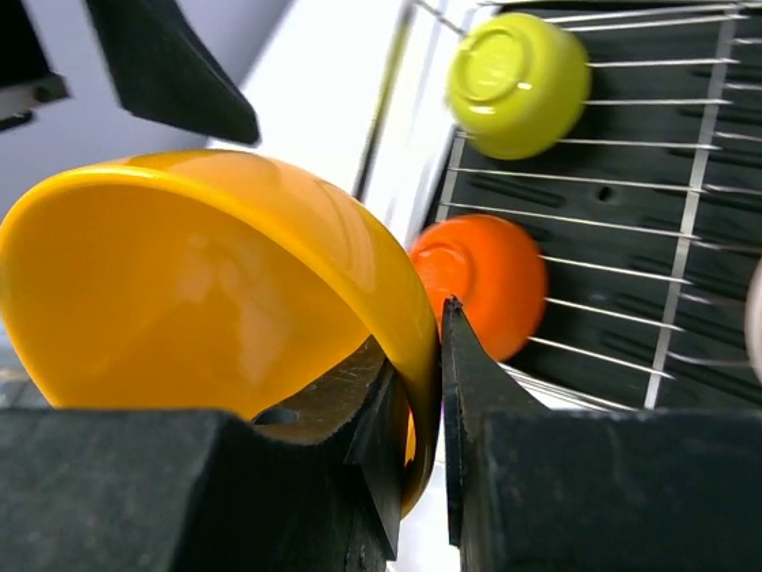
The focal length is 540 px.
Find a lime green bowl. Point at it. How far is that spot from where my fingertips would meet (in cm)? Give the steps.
Where the fingertips would meet: at (427, 315), depth: about 14.9 cm
Lime green bowl: at (521, 78), depth: about 37.8 cm
Forward = object depth - fingertip depth = 37.8 - 14.9 = 22.9 cm
Right of the fingertips: about 5.9 cm
Down from the fingertips: about -13.9 cm
Distance = sqrt(forward^2 + right^2 + down^2) = sqrt(22.9^2 + 5.9^2 + (-13.9)^2) = 27.4 cm
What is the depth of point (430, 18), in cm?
44.6
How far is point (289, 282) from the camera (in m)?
0.171
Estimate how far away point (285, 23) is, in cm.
71.9
